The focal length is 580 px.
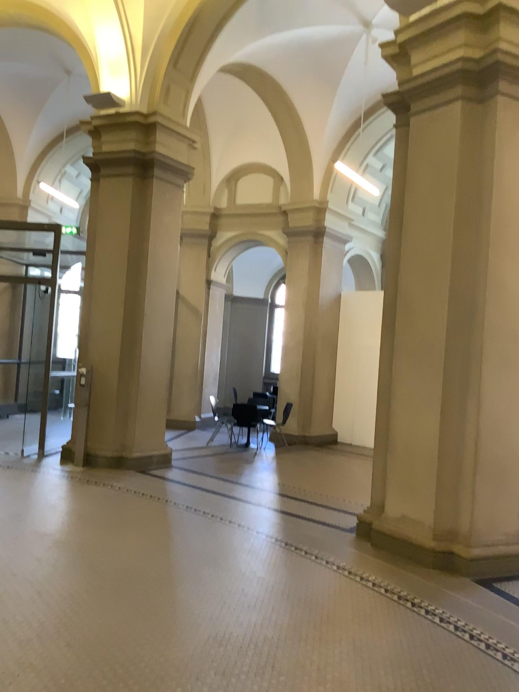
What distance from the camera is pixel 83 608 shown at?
348 cm

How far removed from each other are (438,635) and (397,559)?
1277mm

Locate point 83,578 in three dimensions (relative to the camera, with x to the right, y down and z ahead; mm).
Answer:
(-1188, 1633, 3916)

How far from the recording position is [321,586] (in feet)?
13.5

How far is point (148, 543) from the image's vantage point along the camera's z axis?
4.68 m

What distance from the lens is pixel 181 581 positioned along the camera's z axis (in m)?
4.00

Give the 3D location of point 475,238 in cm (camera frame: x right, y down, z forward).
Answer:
(182, -84, 482)

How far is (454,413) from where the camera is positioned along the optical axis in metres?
4.82

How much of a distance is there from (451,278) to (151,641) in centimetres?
358

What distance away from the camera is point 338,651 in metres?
3.21

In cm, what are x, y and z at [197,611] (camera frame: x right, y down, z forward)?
(-38, 168, 356)

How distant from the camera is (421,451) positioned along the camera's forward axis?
494 cm

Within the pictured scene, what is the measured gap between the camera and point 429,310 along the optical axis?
5.00m

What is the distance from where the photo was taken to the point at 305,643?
10.7 feet
